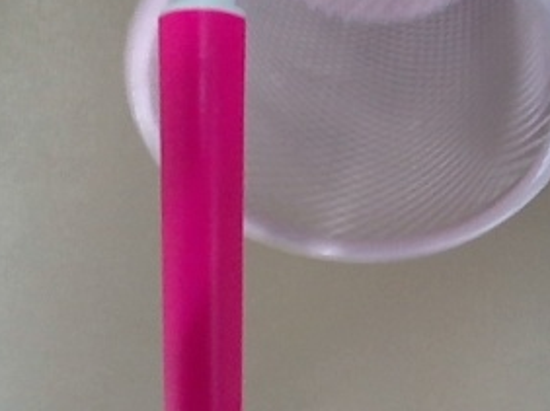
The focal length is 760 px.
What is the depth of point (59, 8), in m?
0.250
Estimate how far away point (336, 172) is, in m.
0.180
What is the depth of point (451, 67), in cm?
18.4
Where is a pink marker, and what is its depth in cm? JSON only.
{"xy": [201, 22], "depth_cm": 10.4}
